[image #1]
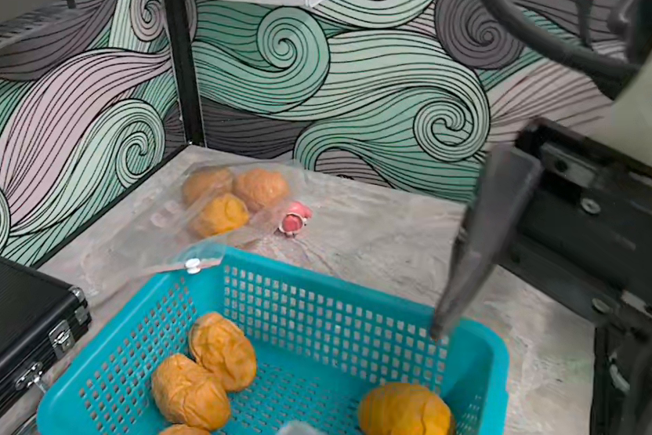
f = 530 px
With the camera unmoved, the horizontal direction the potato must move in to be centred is right.
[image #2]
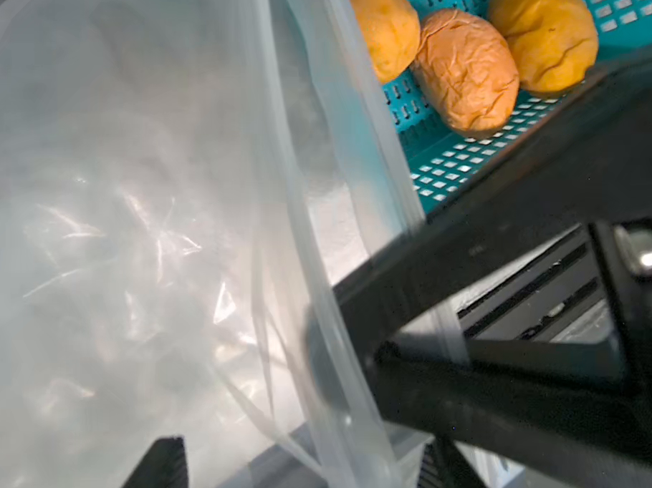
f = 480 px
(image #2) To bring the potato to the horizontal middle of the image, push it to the left.
